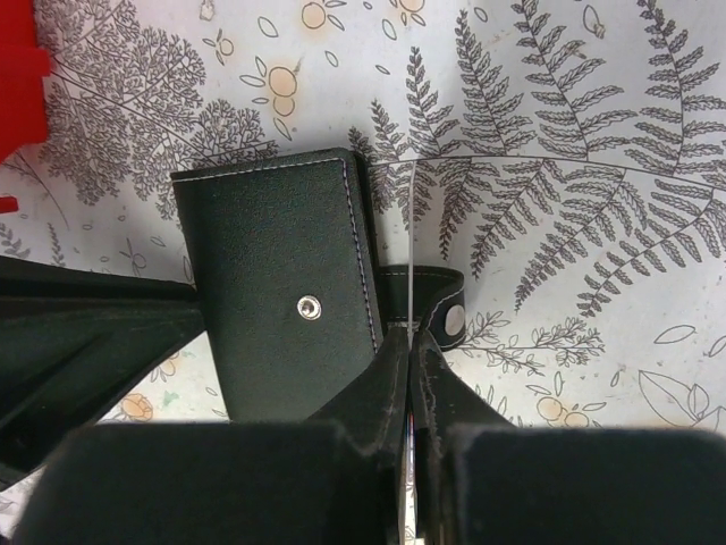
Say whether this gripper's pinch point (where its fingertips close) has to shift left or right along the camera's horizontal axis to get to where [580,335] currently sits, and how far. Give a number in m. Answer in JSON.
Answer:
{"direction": "right", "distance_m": 0.059}

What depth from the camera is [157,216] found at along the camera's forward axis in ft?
0.700

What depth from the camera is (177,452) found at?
1.34 inches

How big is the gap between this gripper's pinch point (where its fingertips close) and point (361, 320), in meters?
0.026

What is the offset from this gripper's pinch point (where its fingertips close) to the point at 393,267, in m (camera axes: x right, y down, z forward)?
(-0.004, -0.022, 0.028)

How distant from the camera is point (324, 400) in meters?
0.185

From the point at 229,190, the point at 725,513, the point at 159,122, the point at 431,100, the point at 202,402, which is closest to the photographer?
the point at 725,513

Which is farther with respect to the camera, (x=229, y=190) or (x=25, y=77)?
(x=25, y=77)

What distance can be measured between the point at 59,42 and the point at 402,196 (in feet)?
0.497

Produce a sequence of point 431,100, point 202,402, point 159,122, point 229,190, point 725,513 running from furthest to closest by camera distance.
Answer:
1. point 202,402
2. point 159,122
3. point 229,190
4. point 431,100
5. point 725,513

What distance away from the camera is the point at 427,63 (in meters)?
0.154

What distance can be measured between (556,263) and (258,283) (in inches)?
4.14

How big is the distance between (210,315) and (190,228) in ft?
0.113

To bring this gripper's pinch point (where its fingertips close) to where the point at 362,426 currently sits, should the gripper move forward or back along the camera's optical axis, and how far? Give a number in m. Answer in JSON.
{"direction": "back", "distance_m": 0.072}

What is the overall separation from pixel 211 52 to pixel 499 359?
0.151m

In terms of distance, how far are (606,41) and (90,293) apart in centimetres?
19.2

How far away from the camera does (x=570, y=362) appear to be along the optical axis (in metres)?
0.163

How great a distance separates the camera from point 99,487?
1.31 inches

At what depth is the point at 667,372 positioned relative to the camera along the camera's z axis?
0.152m

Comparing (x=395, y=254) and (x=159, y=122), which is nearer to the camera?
(x=395, y=254)

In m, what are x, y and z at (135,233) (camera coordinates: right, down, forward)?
(-0.097, -0.017, 0.221)

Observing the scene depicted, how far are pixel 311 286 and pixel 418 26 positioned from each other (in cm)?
9.1

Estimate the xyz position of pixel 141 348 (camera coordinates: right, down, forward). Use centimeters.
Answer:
(-8.3, 2.9, 19.4)

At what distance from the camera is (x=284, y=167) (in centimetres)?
16.5

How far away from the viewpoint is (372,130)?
6.57 inches

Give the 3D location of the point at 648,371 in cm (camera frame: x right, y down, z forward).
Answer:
(9.5, 3.3, 15.4)

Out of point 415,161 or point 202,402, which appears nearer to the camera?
point 415,161
